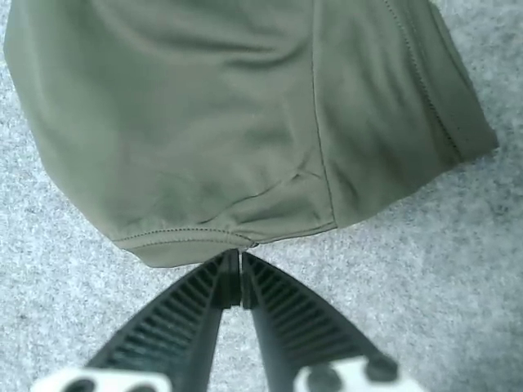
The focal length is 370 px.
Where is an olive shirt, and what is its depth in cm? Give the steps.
Position in the image: (244, 130)
Endpoints: (33, 133), (494, 133)
Size in pixels = 494 − 33 = 461 px
Physical size ≈ 27.0 cm
Distance = focal length × physical size ÷ size in pixels = 370 × 27.0 ÷ 461 = 21.7 cm
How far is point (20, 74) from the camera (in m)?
0.251
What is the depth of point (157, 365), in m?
0.080
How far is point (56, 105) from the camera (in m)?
0.224
